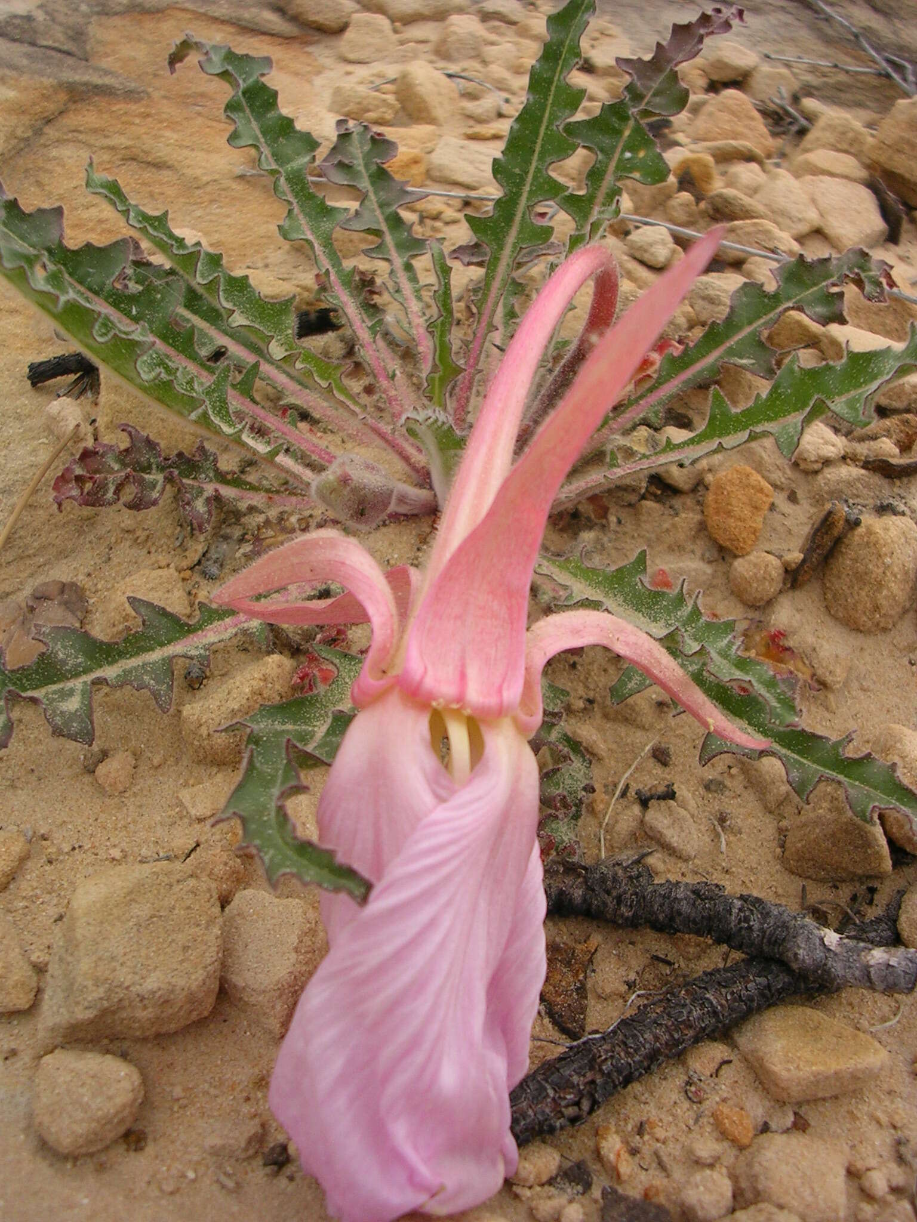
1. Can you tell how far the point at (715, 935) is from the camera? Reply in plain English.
Relative to the camera, the point at (715, 935) sits at a depth of 19.2 cm.
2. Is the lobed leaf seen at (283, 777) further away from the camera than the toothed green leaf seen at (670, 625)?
No.
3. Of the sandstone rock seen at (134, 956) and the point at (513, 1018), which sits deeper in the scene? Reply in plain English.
Of the sandstone rock seen at (134, 956) and the point at (513, 1018), the more distant from the viewpoint is the sandstone rock seen at (134, 956).
